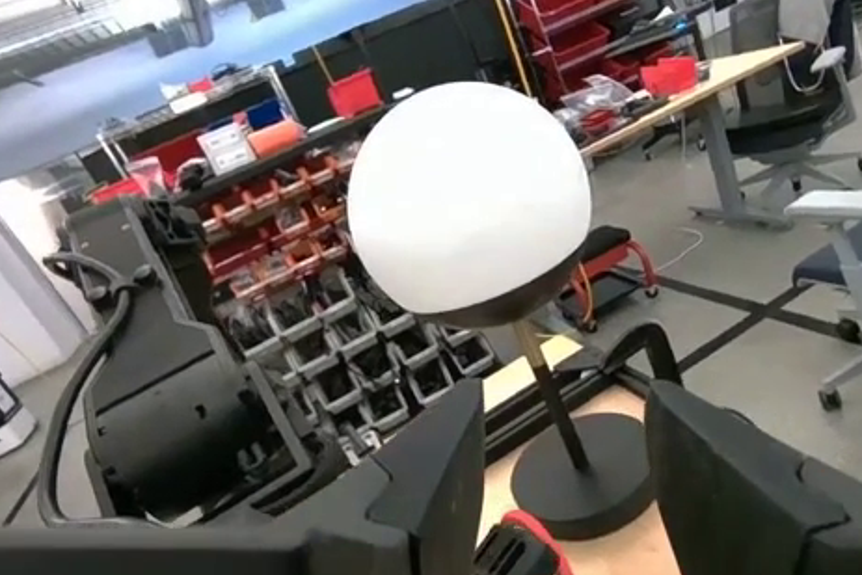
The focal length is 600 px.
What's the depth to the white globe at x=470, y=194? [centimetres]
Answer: 42.7
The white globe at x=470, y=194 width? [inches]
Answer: 7.3
